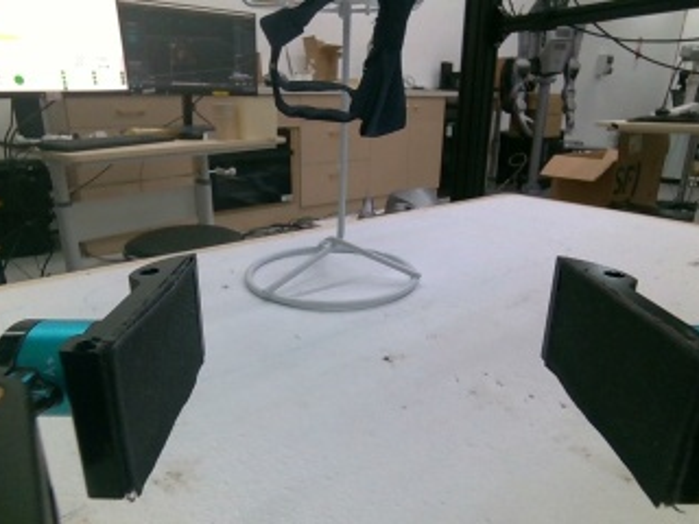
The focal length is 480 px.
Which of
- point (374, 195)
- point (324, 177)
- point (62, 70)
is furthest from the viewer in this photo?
point (374, 195)

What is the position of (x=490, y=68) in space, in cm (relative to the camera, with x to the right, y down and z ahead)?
(42.9, -59.0, 146.4)

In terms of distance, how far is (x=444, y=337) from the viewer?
11.42 inches

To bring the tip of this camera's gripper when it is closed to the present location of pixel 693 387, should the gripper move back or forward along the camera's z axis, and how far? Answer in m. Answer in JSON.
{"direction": "back", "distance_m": 0.049}

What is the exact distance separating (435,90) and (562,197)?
64.66 inches

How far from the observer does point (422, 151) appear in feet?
11.751

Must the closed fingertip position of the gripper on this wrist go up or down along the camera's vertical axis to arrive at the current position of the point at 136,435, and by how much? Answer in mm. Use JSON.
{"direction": "down", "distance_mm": 19}

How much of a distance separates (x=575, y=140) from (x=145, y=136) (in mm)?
3612

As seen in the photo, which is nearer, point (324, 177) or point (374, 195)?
point (324, 177)

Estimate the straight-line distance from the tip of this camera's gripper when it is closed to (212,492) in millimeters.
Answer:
111

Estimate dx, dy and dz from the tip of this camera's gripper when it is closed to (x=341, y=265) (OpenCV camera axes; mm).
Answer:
(-11, -5, 302)

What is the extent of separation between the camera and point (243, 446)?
0.195m

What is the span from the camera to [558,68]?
328.4cm

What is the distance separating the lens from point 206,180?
2.007 metres

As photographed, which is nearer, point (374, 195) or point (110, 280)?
point (110, 280)

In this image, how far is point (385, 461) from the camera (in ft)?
0.621

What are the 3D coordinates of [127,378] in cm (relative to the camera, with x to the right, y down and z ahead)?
(-3.3, 1.7, 6.9)

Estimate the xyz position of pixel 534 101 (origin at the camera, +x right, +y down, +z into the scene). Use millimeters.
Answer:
(1357, -1184, 3548)

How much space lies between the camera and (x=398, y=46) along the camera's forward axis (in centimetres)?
28.9

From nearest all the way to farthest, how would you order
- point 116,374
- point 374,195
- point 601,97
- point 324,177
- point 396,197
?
point 116,374 → point 396,197 → point 324,177 → point 374,195 → point 601,97

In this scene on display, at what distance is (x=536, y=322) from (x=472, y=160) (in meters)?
1.341

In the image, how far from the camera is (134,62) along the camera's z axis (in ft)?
5.545

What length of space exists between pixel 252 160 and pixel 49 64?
4.895 ft

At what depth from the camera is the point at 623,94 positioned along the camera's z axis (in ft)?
15.577

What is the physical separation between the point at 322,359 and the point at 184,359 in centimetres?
17.4

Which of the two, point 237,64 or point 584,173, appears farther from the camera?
point 584,173

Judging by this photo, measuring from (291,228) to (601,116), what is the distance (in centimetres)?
362.2
